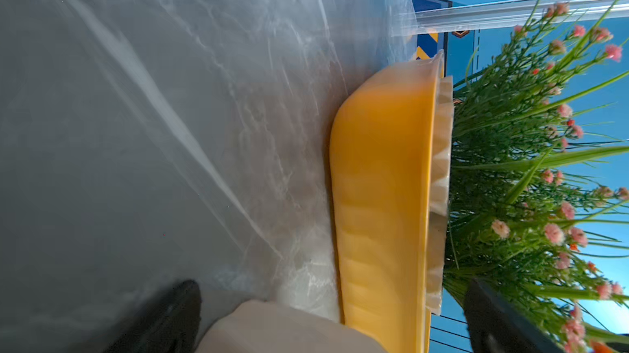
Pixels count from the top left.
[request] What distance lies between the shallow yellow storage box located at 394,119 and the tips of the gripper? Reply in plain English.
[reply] The distance from the fingertips to the shallow yellow storage box located at 394,119 is 10.3 centimeters.
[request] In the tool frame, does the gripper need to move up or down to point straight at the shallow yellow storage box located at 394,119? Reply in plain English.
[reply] In the gripper's frame, pointing straight at the shallow yellow storage box located at 394,119 requires the gripper to move up.
